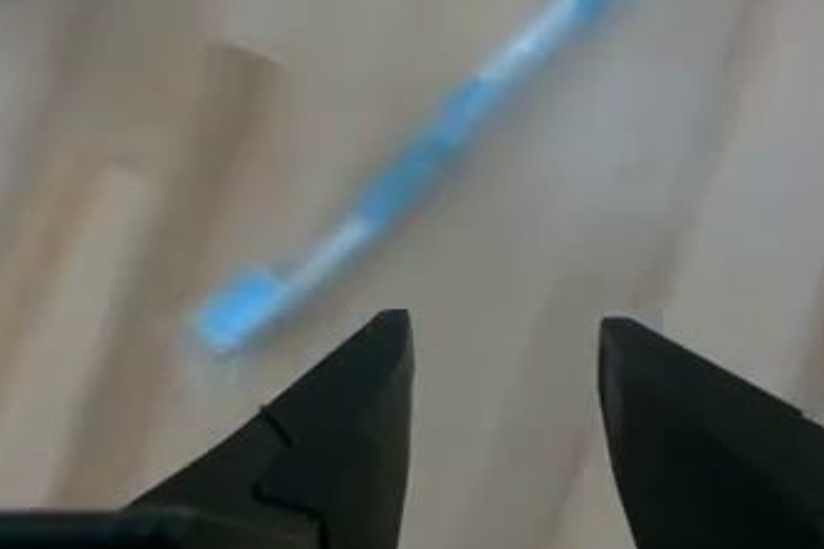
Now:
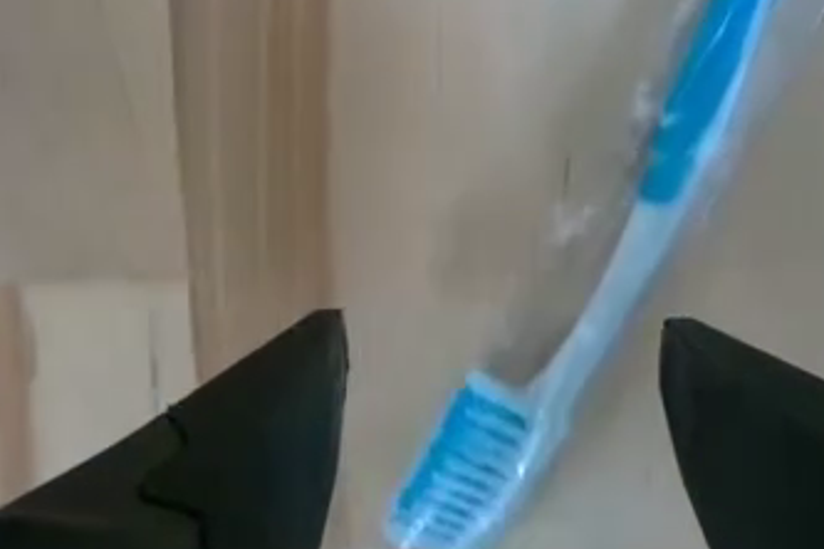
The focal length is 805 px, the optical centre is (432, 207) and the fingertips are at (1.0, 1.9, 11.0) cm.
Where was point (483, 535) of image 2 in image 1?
[242, 332]
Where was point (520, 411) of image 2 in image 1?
[280, 284]
